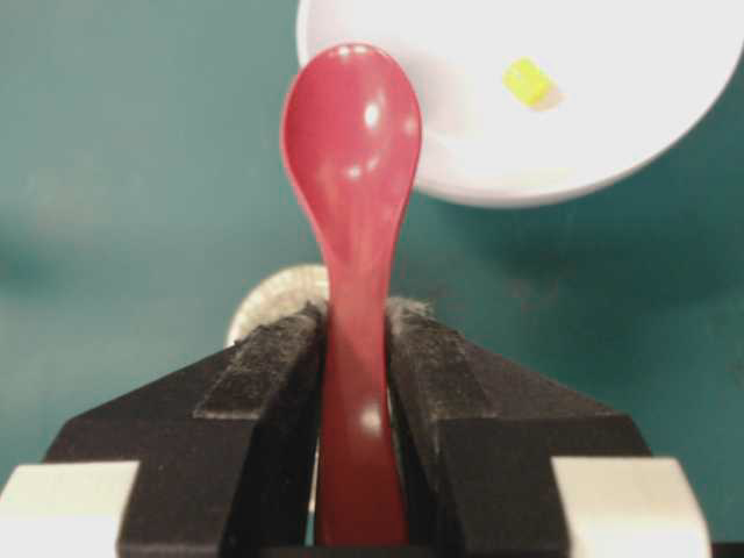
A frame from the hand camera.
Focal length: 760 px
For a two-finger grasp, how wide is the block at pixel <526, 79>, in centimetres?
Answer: It measures about 1.9 centimetres.
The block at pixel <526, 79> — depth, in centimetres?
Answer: The depth is 30.0 centimetres.
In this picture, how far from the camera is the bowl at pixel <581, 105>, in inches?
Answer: Depth: 12.0 inches.
